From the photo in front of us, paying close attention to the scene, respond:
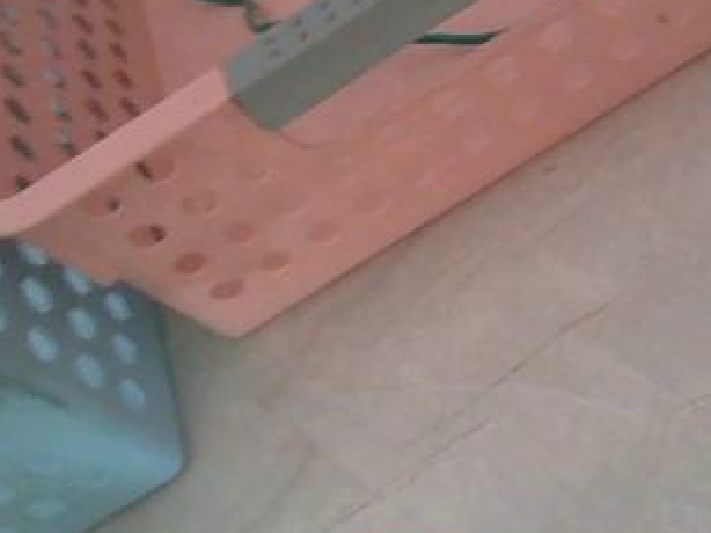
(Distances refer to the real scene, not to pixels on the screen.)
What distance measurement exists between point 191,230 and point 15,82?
0.247 ft

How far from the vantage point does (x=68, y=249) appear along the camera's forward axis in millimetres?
207

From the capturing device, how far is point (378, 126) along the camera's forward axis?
0.674 feet

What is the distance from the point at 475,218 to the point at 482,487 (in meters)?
0.073

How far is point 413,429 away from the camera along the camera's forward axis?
0.220 m

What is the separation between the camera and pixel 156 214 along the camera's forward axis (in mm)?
205

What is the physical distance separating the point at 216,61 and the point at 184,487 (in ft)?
0.497

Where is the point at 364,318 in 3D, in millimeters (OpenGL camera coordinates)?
(3, -14, -243)

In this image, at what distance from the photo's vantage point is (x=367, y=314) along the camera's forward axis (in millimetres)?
243

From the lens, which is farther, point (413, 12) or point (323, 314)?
point (323, 314)

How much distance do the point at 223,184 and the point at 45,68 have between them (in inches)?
3.59

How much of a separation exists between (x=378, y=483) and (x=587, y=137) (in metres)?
0.103

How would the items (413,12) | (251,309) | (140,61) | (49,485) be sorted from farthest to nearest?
1. (140,61)
2. (251,309)
3. (49,485)
4. (413,12)

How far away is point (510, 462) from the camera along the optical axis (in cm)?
20.3

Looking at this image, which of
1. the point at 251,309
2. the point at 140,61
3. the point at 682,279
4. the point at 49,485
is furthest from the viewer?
the point at 140,61

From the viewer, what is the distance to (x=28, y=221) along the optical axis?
19.1 cm

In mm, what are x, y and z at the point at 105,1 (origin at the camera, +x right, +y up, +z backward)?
(-87, 94, -336)

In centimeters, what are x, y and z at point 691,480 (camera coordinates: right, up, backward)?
(6.9, -4.4, -18.0)

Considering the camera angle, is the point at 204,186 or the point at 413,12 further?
the point at 204,186

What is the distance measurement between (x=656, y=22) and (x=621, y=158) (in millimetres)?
35

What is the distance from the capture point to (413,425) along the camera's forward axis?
220mm

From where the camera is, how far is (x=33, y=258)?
0.227 meters

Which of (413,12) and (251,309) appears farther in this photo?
(251,309)
